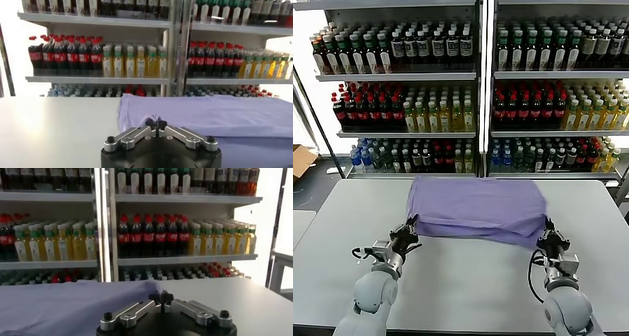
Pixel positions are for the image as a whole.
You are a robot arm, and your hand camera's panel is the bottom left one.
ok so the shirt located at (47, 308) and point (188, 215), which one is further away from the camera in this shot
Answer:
Point (188, 215)
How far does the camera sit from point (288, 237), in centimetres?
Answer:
Approx. 170.0 centimetres
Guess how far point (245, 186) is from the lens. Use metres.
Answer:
Approx. 1.035 metres
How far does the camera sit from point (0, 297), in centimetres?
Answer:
Approx. 41.6 centimetres
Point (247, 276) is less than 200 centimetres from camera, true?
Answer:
Yes
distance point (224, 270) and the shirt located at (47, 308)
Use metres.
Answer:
Approx. 1.046 metres
